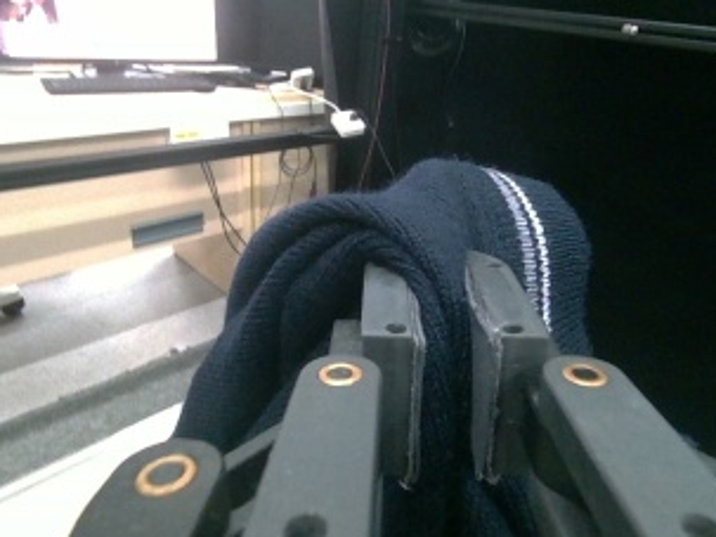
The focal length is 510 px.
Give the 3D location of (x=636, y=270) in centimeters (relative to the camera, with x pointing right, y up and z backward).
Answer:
(61.3, -0.5, -109.6)

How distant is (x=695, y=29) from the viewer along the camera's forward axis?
0.897 meters

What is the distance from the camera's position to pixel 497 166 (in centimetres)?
131.9

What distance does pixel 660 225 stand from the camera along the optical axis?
3.428 feet

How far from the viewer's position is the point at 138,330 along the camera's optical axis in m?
1.685

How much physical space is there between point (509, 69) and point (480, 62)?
0.088m

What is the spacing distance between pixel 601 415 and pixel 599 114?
1.191 metres

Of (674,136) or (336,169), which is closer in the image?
(674,136)

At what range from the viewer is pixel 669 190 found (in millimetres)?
1015

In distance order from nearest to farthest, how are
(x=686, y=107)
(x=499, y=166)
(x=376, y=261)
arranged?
1. (x=376, y=261)
2. (x=686, y=107)
3. (x=499, y=166)

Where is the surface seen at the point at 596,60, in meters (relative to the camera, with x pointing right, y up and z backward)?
(0.507, 0.442, -1.058)

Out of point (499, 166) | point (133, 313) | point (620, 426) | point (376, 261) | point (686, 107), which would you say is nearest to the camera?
point (620, 426)

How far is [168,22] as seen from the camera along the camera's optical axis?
156.0cm

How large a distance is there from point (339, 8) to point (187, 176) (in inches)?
24.53

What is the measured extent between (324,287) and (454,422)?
0.037 meters

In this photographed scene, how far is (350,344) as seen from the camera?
8.8 centimetres

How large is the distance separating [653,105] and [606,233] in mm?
282

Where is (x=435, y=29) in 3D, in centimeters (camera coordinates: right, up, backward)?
(20.7, 63.2, -134.0)

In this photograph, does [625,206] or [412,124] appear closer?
[625,206]

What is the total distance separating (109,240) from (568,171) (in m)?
1.197

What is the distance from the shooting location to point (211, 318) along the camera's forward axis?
69.93 inches

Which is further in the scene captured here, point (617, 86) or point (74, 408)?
point (74, 408)

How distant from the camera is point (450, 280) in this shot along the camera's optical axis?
0.093 metres
